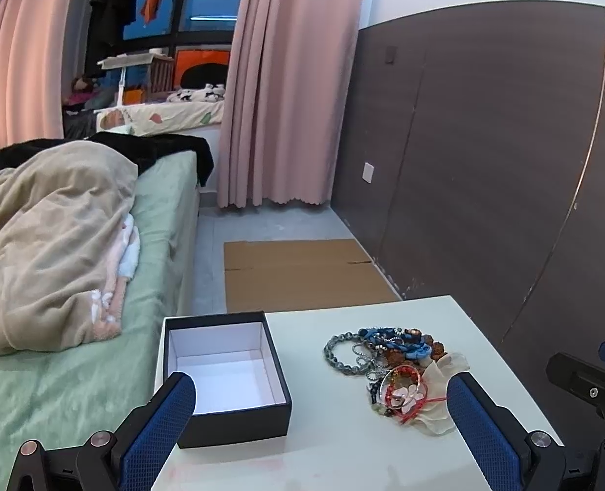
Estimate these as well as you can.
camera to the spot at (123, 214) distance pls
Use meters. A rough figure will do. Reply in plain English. That's 0.54 m.
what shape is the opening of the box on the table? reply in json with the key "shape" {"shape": "rectangle"}
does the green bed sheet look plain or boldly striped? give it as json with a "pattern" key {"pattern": "plain"}
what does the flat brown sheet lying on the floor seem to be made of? cardboard
